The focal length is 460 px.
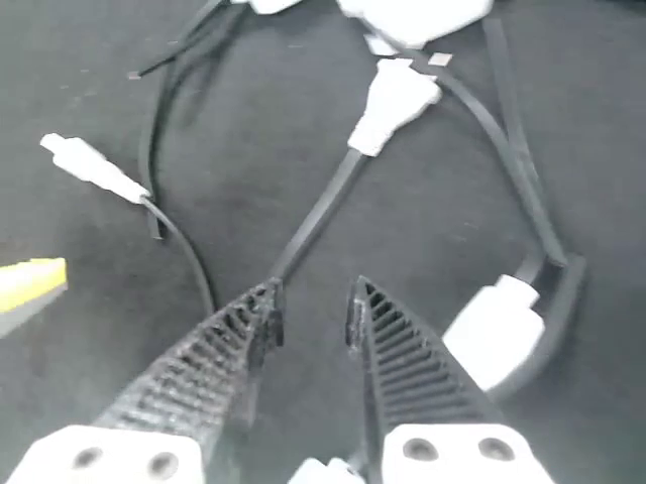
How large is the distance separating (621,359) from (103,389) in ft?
0.707

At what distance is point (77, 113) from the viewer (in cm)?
23.7

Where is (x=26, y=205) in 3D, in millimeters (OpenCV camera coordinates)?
(-148, -15, 234)

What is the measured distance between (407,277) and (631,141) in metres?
0.103

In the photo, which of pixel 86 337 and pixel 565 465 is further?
pixel 86 337

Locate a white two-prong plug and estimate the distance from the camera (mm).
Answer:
(400, 95), 200 mm

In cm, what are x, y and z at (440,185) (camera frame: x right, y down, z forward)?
(5.2, -2.1, 19.4)

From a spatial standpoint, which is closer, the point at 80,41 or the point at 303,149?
the point at 303,149

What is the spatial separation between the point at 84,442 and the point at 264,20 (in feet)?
0.668

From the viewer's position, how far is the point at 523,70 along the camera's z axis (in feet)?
0.640

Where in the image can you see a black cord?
[314,217]

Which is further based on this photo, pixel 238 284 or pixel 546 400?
pixel 238 284

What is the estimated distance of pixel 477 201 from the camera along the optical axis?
190 mm

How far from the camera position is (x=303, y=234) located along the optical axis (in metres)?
0.202

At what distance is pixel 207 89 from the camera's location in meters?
0.224

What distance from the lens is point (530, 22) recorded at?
0.198 meters

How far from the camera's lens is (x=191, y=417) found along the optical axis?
0.082m

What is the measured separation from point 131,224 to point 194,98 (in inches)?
2.69

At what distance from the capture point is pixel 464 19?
20.0cm
